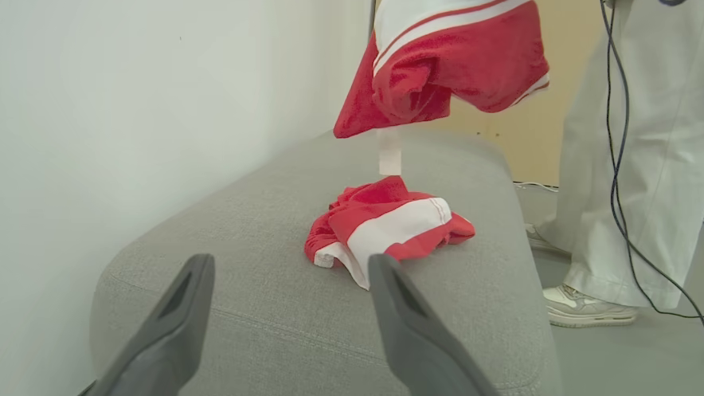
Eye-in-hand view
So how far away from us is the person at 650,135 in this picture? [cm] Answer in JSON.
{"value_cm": 81.4}
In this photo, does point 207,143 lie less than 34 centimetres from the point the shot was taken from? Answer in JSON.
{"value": false}
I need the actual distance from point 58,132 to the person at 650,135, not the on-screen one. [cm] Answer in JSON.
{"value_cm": 101.1}
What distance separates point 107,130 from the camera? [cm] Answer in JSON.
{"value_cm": 50.2}
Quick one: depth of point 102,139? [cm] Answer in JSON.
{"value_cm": 49.7}
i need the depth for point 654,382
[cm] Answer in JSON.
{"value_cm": 75.5}
